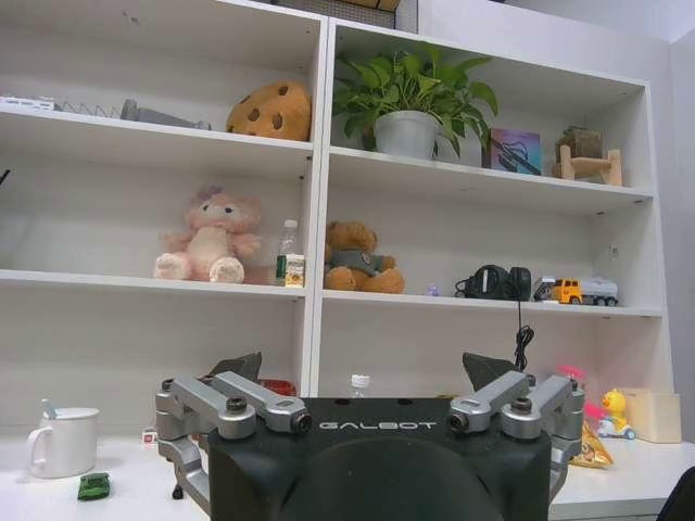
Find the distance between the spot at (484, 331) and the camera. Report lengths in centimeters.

Looking through the camera, the spot at (484, 331) is about 129.6 cm away.

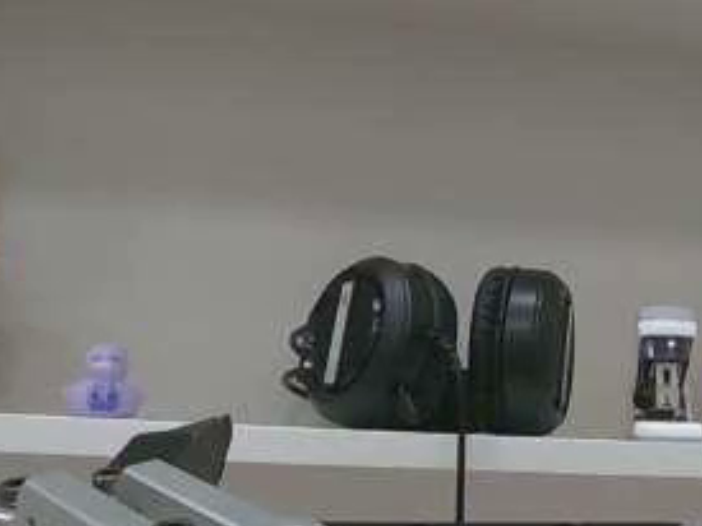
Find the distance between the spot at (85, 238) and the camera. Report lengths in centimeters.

Looking through the camera, the spot at (85, 238) is about 75.1 cm away.

